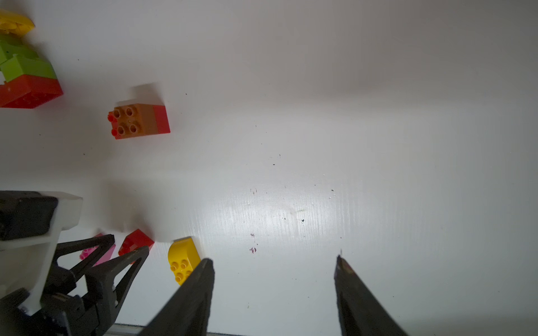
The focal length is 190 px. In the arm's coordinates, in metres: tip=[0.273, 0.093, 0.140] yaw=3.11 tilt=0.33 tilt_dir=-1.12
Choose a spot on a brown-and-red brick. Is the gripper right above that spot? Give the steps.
Brown-and-red brick: at (139, 120)
Spot straight below the gripper: (289, 191)
Gap right in the picture ≈ -0.161 m
Gap up in the picture ≈ 0.075 m
Picture right, in the arm's axes = (cos(yaw), sin(yaw)) = (cos(3.11), sin(3.11)) = (-1.000, 0.032)
Picture up, in the arm's axes = (-sin(yaw), cos(yaw)) = (-0.032, -1.000)
Move = gap right × picture right + gap up × picture up = -0.161 × (-1.000, 0.032) + 0.075 × (-0.032, -1.000) = (0.159, -0.080) m
Target = tip + move = (0.273, 0.093) + (0.159, -0.080) = (0.432, 0.013) m
Length of the move = √(0.159² + (-0.080)²) = 0.178 m
Lined up (within 0.02 m)? 0.178 ≥ 0.02, so no
